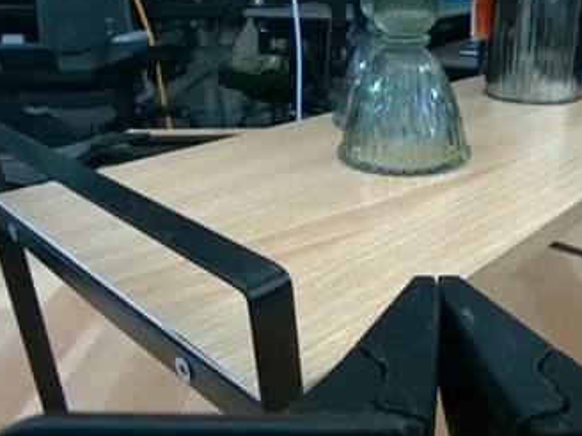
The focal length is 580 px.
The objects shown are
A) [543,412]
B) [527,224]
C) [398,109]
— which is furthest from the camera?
[398,109]

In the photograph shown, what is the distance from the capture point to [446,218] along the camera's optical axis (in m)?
0.21

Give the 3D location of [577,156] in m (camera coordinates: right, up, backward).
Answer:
(0.145, 0.031, -0.272)

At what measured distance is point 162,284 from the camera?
179 mm

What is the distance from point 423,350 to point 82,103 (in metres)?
1.97

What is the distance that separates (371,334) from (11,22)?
2977 mm

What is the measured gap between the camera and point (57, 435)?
38mm

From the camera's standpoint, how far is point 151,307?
6.62 inches

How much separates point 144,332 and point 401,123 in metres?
0.15

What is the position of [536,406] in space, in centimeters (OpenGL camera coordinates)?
(2.6, -2.0, -5.8)

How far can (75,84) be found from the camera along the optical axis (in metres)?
1.86

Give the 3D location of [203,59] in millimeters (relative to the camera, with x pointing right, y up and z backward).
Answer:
(-350, 651, -2411)

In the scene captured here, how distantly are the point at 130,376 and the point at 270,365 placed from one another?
27.3 cm

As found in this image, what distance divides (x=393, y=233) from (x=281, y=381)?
9.1 cm

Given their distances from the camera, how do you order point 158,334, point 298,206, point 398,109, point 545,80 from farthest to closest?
point 545,80, point 398,109, point 298,206, point 158,334

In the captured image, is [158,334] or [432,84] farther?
[432,84]

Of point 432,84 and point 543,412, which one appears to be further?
point 432,84

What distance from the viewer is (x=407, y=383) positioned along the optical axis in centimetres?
6.4

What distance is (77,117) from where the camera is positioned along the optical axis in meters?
1.92

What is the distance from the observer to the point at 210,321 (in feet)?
0.52

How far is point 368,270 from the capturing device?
18.1 centimetres

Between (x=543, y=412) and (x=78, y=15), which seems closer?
(x=543, y=412)

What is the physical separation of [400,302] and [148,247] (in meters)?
0.13
